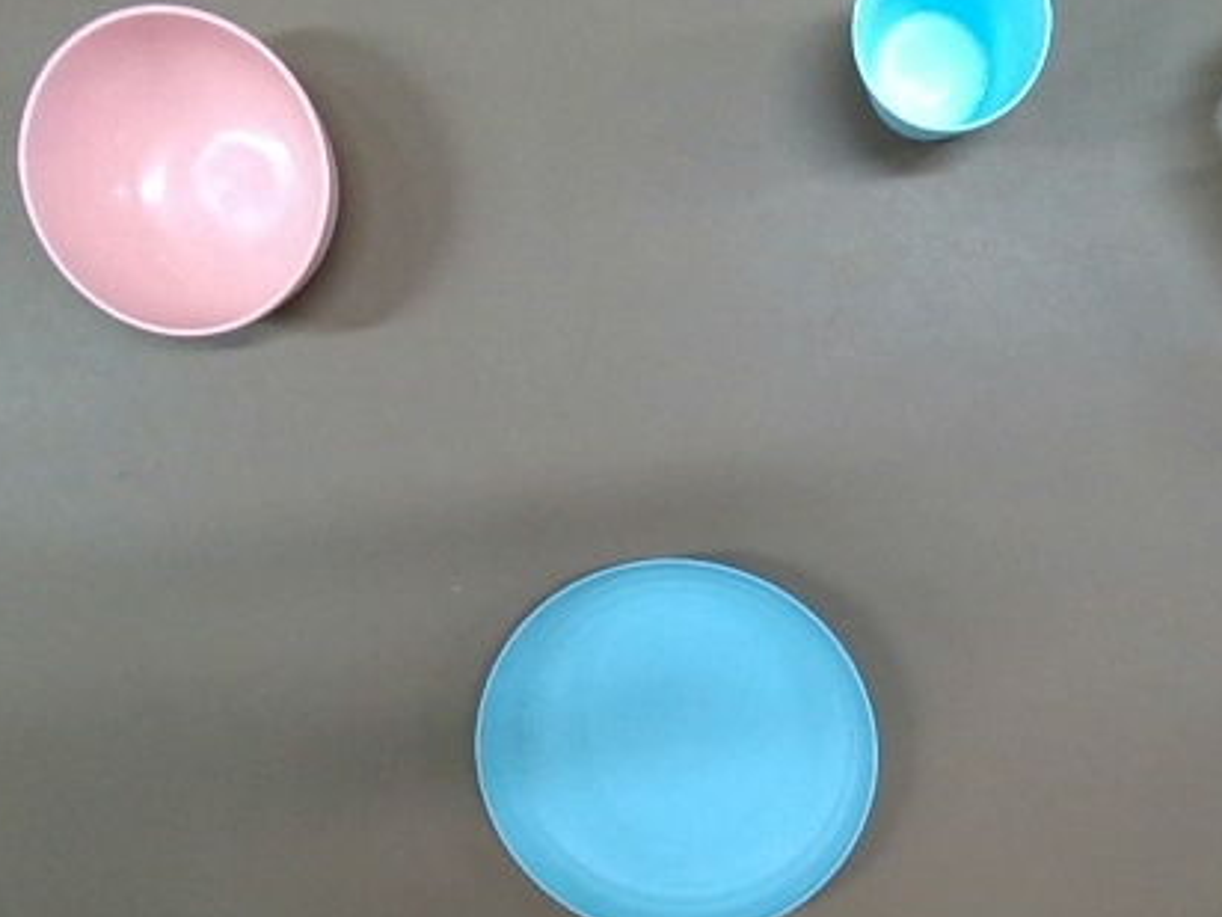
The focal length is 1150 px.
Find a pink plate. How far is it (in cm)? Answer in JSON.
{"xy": [176, 149], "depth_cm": 54.3}
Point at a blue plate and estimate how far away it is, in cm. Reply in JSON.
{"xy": [677, 734], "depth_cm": 59.7}
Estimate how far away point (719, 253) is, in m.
0.551
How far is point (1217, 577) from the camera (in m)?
0.573
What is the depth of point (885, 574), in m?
0.580
